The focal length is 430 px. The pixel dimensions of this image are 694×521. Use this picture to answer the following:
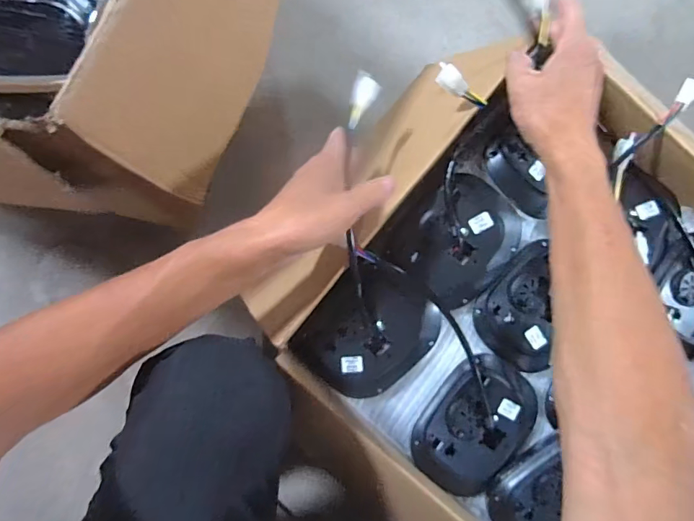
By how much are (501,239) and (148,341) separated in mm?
348

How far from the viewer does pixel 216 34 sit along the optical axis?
0.409 meters

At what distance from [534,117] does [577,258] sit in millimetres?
129

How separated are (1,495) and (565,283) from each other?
0.943 meters

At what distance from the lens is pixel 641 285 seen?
0.993 feet

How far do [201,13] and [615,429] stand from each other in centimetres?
44.6

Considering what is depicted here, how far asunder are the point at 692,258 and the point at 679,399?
0.299 m

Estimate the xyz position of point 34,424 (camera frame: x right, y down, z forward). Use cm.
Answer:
(-22.2, 11.7, 30.9)

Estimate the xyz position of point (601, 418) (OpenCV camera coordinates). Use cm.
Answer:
(16.8, 10.4, 28.7)

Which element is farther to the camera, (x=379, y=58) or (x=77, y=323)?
(x=379, y=58)

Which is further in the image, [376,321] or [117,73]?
[376,321]

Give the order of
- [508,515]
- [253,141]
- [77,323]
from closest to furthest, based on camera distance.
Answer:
[77,323] → [508,515] → [253,141]

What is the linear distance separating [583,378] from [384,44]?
75.2 centimetres

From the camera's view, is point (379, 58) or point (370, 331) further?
point (379, 58)

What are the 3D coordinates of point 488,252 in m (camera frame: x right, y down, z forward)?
(0.148, -0.008, 0.456)

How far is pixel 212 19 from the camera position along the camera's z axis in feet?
1.288

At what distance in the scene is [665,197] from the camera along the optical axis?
49.3cm

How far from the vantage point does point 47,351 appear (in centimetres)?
29.7

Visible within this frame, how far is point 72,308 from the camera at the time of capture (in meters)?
0.310

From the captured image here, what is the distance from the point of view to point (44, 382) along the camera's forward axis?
0.292 metres

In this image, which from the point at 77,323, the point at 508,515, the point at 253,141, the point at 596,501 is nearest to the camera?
the point at 596,501

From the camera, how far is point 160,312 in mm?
331

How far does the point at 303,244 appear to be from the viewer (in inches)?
13.64
